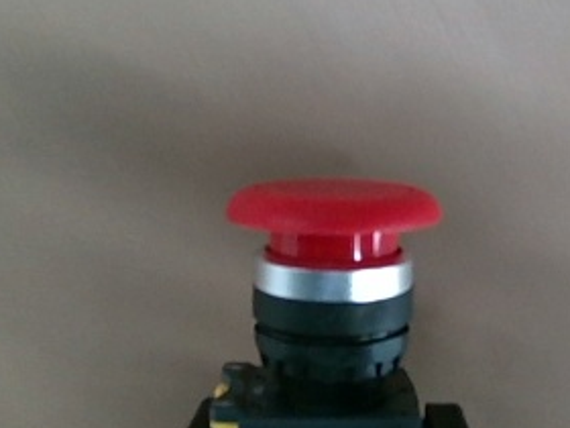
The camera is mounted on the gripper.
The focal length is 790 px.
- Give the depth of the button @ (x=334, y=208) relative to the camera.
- approx. 0.140 m
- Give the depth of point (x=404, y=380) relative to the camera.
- approx. 0.150 m
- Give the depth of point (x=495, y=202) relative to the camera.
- approx. 0.203 m
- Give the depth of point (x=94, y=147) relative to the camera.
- approx. 0.213 m
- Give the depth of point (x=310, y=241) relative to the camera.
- approx. 0.144 m
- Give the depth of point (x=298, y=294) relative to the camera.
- approx. 0.142 m
